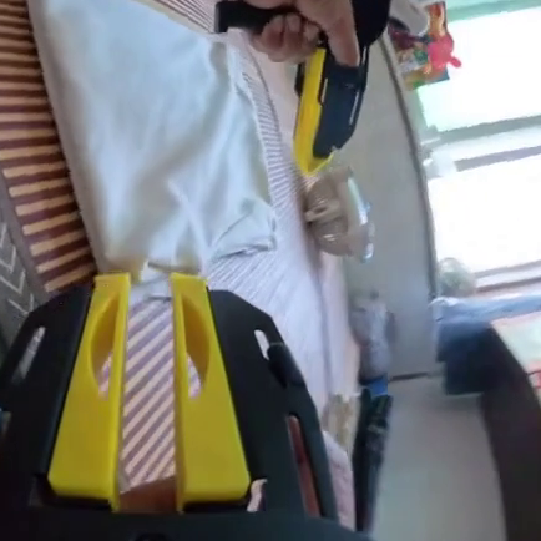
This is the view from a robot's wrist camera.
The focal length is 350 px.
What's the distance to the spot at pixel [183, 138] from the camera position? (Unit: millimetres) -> 288
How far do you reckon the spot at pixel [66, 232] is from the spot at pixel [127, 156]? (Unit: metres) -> 0.07
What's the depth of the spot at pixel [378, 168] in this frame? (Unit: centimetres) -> 175
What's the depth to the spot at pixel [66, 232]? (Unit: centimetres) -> 17
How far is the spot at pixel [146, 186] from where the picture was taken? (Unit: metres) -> 0.22
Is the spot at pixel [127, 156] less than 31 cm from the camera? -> yep
